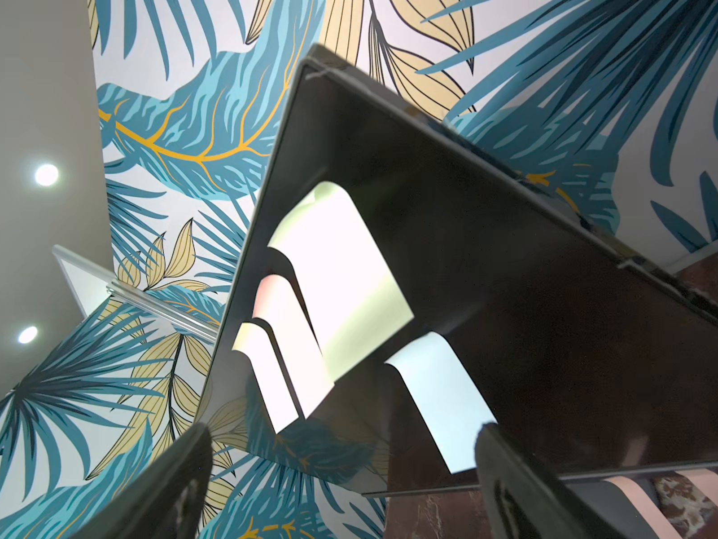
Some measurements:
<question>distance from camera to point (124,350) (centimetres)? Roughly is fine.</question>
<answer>78 cm</answer>
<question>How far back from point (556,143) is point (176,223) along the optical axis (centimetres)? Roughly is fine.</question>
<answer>25 cm</answer>
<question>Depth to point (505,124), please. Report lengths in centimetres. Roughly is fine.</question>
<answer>42 cm</answer>
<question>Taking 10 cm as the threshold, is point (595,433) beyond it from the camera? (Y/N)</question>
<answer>Y</answer>
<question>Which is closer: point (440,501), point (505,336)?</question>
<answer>point (505,336)</answer>
